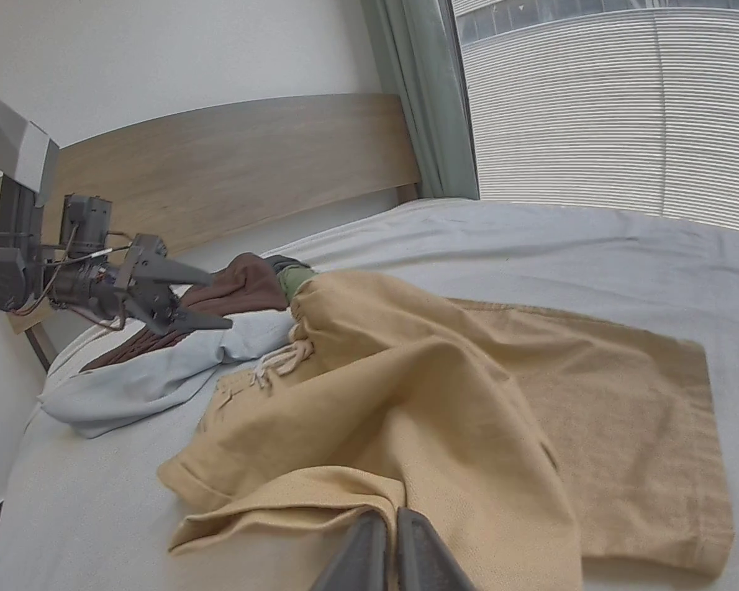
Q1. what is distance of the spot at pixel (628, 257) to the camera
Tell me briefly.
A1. Maybe 44.2 cm.

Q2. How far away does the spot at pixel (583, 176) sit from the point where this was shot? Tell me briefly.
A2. It's roughly 92.8 cm from the lens.

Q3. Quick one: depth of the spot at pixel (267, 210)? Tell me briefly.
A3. Roughly 101.1 cm from the viewpoint.

